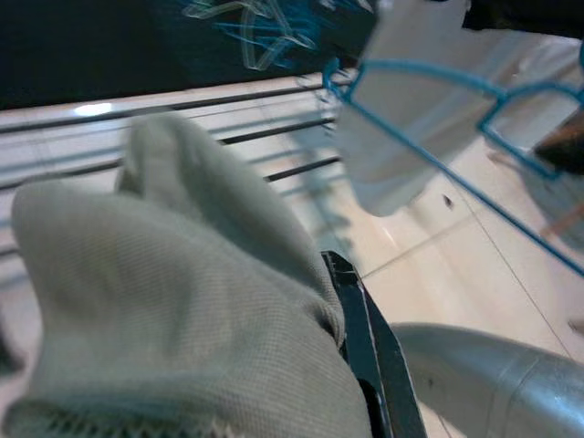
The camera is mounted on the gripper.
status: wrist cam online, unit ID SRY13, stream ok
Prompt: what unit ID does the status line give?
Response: SRY13

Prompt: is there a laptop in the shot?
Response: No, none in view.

Prompt: what's the real distance the pale grey-green knitted cloth @ [174, 311] to pixel [443, 286]
Use cm. Roughly is fine. Leave out the unit.
Response: 104

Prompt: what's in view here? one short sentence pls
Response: A grey-green cloth, a black gripper part, a blue hanger-like frame, a rack of dark bars, a silver tube and a pale tiled floor.

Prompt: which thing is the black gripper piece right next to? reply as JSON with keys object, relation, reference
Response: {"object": "black gripper piece", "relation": "next to", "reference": "grey-green cloth"}

